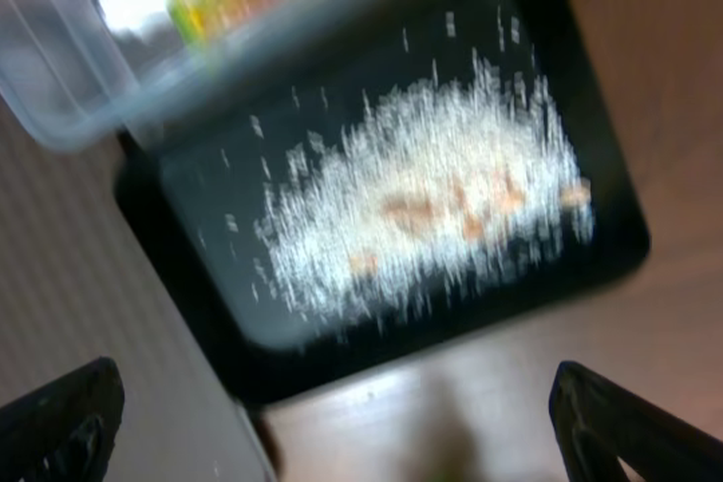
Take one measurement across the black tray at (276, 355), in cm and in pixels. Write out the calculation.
Physical size ≈ 28.1 cm
Opposite edges: (155, 266), (603, 105)
Apparent size = √((603 - 155)² + (266 - 105)²) = 476 px
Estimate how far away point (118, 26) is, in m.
0.26
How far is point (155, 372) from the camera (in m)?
0.34
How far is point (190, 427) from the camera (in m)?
0.34
